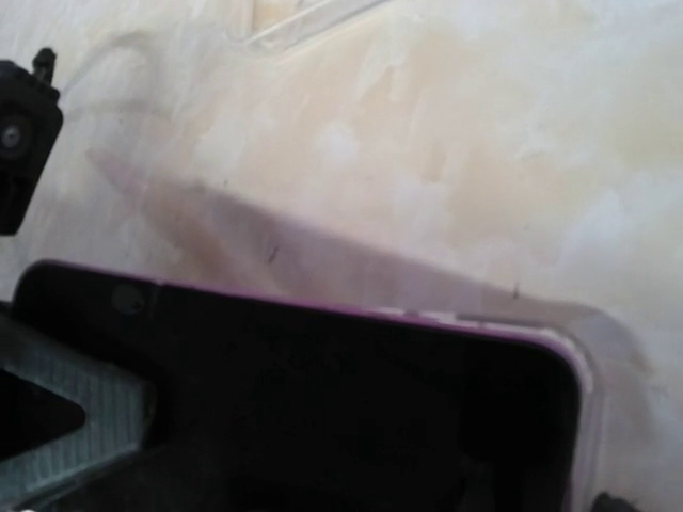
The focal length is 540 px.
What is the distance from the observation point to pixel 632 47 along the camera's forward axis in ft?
0.361

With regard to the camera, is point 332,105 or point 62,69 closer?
point 332,105

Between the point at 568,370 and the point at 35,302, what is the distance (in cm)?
13.1

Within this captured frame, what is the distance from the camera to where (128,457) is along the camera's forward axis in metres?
0.113

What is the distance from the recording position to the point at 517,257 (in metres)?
0.117

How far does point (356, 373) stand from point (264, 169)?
86 millimetres

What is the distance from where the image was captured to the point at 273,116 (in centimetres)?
17.4

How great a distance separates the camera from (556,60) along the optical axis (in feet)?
0.395

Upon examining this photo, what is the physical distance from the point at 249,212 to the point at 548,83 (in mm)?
96

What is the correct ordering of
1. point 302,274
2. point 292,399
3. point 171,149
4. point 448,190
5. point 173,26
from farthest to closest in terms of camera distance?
point 173,26 > point 171,149 > point 302,274 > point 448,190 > point 292,399

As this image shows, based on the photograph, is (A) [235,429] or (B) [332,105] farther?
(B) [332,105]

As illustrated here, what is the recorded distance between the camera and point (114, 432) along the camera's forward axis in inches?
4.47

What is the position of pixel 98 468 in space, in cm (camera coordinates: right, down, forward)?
(-5.4, 4.8, 11.3)

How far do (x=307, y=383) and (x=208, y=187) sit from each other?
99mm

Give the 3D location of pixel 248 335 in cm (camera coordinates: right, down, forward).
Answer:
(-1.9, 1.7, 11.7)

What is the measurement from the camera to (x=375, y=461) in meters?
0.102

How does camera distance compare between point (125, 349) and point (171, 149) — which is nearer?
point (125, 349)

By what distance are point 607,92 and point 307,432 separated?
0.324 feet

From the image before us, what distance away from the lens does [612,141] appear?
0.109 meters

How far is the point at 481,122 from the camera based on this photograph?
0.129 meters

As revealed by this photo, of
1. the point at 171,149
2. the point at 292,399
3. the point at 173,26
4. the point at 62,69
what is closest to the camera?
the point at 292,399

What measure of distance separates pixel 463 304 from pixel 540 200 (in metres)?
0.029

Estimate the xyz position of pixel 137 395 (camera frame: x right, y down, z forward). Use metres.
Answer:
(-0.044, 0.031, 0.115)
